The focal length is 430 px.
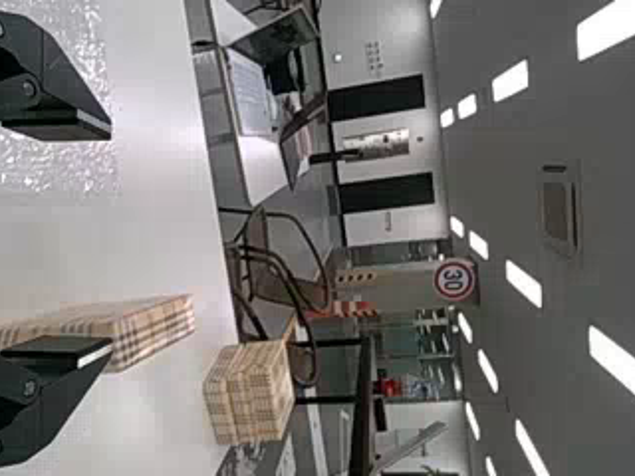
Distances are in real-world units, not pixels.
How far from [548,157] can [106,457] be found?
438.4 cm

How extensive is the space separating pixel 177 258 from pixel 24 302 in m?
0.244

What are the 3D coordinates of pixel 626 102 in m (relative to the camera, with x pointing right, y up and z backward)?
(1.950, 0.863, -2.805)

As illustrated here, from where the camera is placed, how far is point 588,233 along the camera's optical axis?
342.6cm

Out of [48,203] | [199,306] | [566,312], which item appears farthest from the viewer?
[566,312]

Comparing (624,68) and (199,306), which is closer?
(199,306)

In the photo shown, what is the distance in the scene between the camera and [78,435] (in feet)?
1.108

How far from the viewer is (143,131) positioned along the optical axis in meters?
0.494

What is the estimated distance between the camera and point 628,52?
9.011ft

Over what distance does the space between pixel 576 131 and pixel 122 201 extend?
150.72 inches

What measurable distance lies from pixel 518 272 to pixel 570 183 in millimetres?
1706

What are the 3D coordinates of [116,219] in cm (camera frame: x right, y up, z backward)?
(-20.3, 1.9, -42.2)

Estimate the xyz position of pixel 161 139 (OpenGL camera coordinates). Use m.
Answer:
(-0.198, 0.125, -0.537)

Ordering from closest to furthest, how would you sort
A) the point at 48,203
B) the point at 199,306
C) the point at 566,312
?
the point at 48,203 < the point at 199,306 < the point at 566,312

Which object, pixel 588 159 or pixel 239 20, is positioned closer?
pixel 239 20

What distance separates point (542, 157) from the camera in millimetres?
4123

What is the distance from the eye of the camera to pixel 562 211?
151.94 inches

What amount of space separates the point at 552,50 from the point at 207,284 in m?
4.107

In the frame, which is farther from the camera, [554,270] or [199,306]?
[554,270]

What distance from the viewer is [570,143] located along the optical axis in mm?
3560

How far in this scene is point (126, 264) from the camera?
16.88 inches

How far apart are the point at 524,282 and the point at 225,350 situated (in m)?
4.952

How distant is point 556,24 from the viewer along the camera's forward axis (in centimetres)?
359.5
